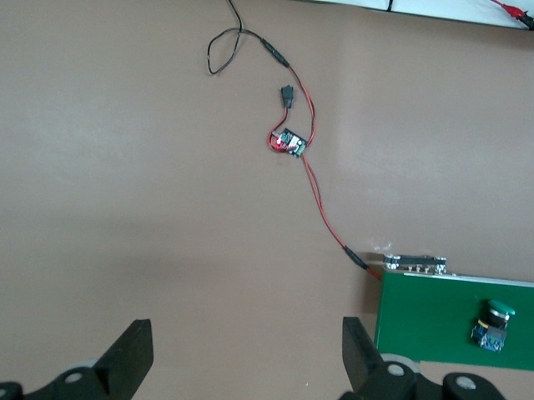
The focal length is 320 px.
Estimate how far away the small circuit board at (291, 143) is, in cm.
58.1
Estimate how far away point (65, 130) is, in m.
0.58
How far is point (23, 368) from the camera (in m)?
0.60
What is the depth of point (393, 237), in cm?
60.7
